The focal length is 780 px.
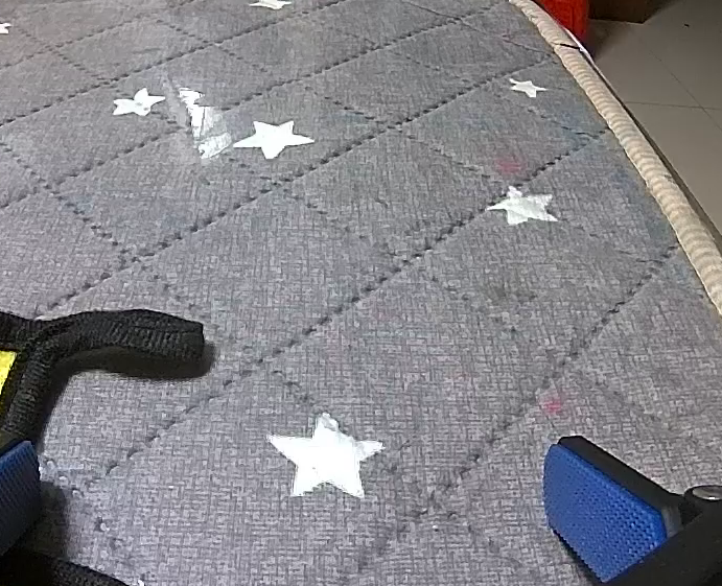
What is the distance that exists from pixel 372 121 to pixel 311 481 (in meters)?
0.150

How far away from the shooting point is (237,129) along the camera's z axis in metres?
0.260

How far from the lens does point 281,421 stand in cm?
16.4

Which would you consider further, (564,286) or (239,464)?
(564,286)

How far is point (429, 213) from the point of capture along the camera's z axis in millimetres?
226

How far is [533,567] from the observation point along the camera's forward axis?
140mm

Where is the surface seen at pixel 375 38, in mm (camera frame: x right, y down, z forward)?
(7, -109, 324)

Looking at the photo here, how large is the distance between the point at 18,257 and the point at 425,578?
140mm

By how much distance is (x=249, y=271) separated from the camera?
20.2cm

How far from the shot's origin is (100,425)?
0.160 metres

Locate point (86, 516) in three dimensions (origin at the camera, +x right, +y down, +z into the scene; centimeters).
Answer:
(-5.3, 4.4, 14.2)

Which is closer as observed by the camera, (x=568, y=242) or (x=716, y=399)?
(x=716, y=399)

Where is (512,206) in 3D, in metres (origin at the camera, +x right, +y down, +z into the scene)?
(0.046, -0.026, 0.230)

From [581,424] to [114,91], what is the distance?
0.209 m

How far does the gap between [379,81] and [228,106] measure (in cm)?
6.0

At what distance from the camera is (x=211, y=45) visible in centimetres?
31.3

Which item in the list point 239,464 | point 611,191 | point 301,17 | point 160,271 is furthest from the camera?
point 301,17

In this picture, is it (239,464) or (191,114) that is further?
(191,114)

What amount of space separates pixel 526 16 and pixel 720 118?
5.899 feet

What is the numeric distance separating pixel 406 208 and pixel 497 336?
0.056 meters

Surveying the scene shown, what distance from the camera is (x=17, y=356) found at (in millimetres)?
172

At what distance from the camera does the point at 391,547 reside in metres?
0.142

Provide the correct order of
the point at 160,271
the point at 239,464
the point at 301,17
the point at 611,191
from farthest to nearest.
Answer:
the point at 301,17
the point at 611,191
the point at 160,271
the point at 239,464
